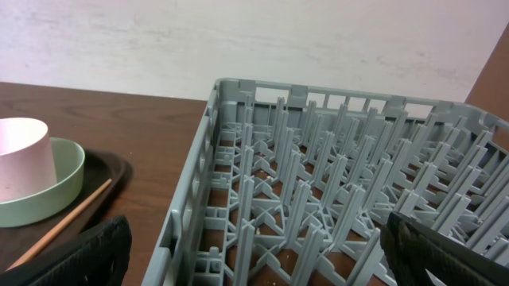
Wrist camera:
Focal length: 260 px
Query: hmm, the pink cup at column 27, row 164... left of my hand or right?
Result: Left, no doubt.
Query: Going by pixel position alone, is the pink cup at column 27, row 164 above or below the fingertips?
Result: The pink cup at column 27, row 164 appears above the fingertips in the picture.
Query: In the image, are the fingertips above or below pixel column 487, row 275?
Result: In the image, the fingertips are above pixel column 487, row 275.
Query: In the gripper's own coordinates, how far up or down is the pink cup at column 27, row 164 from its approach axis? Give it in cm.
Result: It's 5.1 centimeters down in the gripper's frame.
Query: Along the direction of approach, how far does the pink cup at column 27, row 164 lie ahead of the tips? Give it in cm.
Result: Approx. 14.2 centimeters.
